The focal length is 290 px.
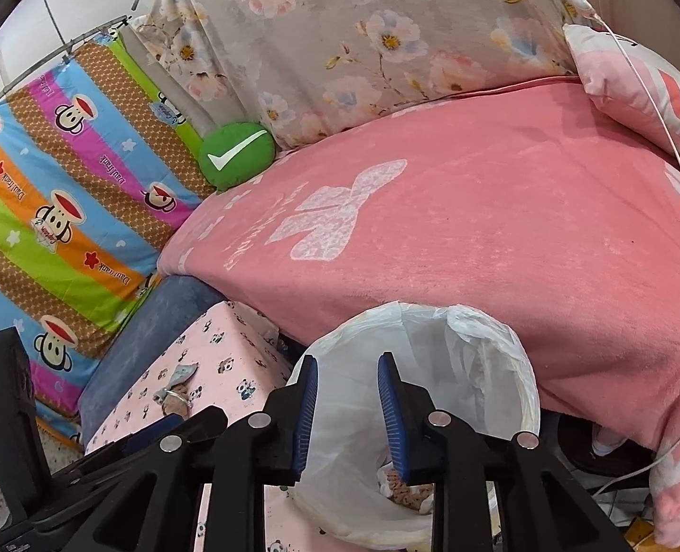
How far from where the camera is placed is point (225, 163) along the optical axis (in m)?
1.13

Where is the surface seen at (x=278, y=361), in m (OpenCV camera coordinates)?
(-0.121, 0.165, 0.550)

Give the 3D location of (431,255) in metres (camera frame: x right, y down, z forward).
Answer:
(0.099, -0.023, 0.310)

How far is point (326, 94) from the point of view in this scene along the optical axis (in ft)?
2.83

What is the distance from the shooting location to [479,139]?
1.424ft

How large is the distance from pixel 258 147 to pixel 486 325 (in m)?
1.18

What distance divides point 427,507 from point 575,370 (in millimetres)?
263

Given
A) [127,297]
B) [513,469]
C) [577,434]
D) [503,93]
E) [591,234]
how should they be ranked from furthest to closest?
[127,297] > [503,93] > [577,434] > [591,234] > [513,469]

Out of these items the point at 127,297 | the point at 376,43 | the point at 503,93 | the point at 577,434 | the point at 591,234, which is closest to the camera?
the point at 591,234

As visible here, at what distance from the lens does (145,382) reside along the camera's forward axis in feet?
1.71

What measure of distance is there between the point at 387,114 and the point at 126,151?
3.296 feet

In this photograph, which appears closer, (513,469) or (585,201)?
(513,469)

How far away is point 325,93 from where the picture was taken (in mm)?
857

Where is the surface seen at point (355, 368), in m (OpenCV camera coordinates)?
(0.019, 0.115, 0.355)

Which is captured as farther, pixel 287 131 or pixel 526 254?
pixel 287 131

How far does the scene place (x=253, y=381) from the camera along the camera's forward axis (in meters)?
0.37

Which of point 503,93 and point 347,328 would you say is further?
point 503,93

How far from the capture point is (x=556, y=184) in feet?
0.90

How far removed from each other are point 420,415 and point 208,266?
686 millimetres

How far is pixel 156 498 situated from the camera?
44mm

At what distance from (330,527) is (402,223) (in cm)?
35.1

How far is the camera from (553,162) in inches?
11.70

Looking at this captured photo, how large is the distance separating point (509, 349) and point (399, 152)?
46.5 centimetres
